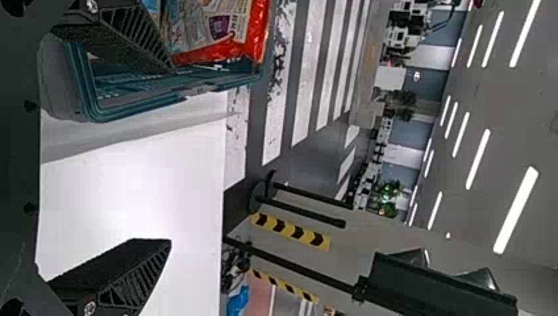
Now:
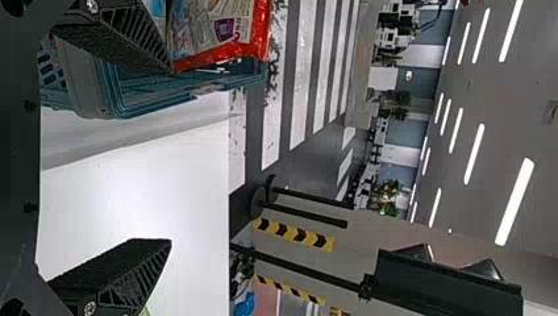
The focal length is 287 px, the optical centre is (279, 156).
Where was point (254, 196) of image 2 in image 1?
[253, 191]
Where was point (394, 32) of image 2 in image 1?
[404, 31]
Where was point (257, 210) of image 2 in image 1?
[255, 204]
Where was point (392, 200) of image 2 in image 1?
[393, 201]
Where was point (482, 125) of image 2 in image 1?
[487, 131]
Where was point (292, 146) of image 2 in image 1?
[294, 143]
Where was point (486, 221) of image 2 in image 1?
[485, 228]
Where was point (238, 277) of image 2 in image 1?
[234, 270]
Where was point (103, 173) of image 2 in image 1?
[88, 170]
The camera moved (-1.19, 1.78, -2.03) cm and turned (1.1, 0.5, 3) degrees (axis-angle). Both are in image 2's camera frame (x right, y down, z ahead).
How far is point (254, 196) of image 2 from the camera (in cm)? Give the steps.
Match in image 1: (253, 191)
Lens distortion: small
Corrected for the turn = (253, 191) rotated by (-1.1, -0.5, -3) degrees = (252, 198)
Disparity in x = 252 - 254 = -2 px, too small to triangulate
Depth: about 268.0 cm
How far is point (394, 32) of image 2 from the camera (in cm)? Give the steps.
Match in image 1: (404, 31)
Lens distortion: small
Corrected for the turn = (404, 31) rotated by (-1.1, -0.5, -3) degrees = (394, 32)
Disparity in x = 394 - 394 = 0 px, too small to triangulate
Depth: about 799.5 cm
